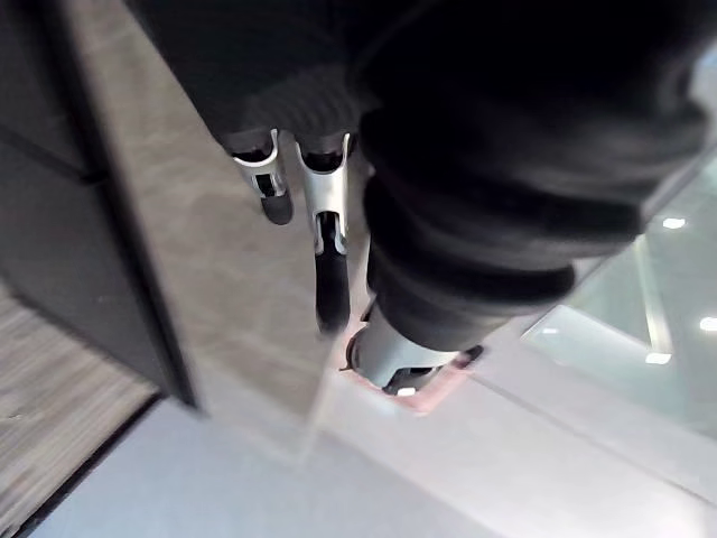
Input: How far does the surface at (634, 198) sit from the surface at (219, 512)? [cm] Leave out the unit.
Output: 158.3
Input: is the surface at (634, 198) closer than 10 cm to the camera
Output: yes
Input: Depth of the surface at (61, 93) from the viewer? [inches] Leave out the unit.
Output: 6.5
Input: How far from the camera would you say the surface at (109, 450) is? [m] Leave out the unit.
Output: 1.295
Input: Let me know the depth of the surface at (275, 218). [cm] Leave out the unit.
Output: 15.6
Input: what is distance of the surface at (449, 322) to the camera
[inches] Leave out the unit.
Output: 3.3
